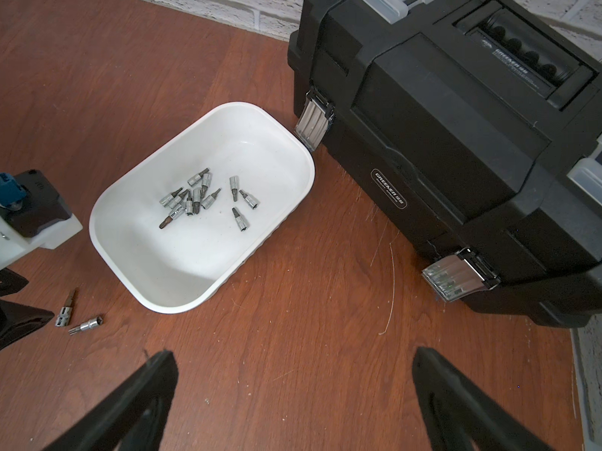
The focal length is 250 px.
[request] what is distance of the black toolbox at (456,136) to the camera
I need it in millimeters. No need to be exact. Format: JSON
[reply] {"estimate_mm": 217}
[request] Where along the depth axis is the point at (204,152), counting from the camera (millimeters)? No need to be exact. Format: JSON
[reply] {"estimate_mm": 354}
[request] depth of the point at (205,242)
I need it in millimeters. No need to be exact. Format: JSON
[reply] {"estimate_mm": 333}
